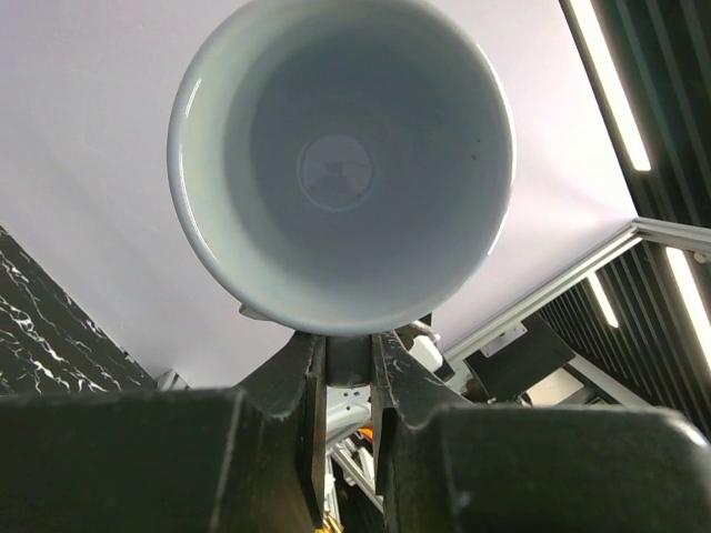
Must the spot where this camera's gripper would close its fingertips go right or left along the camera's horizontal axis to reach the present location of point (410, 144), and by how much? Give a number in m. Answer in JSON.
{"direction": "right", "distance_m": 0.018}

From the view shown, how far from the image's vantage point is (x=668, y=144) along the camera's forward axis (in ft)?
7.287

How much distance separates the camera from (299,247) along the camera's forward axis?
133 millimetres

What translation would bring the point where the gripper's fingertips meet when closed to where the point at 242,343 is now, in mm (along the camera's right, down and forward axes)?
(-214, 119, 669)

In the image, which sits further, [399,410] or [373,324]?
[373,324]

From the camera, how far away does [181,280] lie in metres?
0.765

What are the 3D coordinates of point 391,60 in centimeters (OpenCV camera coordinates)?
(0.9, -5.7, 11.6)

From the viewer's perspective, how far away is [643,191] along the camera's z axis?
8.286 ft

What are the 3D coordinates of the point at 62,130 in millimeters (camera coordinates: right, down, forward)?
(-455, -217, 662)

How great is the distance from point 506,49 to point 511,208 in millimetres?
274

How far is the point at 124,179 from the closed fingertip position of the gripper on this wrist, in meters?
0.685

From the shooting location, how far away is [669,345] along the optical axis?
3.107m

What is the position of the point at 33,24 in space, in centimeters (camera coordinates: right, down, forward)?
(-46.7, -35.5, 62.0)

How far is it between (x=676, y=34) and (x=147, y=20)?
7.475 ft

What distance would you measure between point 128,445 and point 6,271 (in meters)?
0.711

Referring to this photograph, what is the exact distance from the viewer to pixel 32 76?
0.637 metres

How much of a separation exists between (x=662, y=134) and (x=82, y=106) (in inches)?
101.71

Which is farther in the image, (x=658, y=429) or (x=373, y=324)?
(x=373, y=324)

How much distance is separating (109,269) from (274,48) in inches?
29.14

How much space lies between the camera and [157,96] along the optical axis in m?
0.672

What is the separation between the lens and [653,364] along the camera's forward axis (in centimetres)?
342.2

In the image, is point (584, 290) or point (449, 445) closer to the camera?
point (449, 445)

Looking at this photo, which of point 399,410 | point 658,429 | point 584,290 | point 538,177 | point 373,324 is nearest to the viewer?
point 658,429

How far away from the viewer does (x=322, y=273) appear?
129 millimetres

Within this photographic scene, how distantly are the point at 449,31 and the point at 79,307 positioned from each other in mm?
740

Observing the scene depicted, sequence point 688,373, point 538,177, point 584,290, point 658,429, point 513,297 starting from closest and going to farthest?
point 658,429 < point 538,177 < point 513,297 < point 688,373 < point 584,290

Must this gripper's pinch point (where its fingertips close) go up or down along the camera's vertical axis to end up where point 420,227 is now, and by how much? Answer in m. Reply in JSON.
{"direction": "up", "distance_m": 0.032}
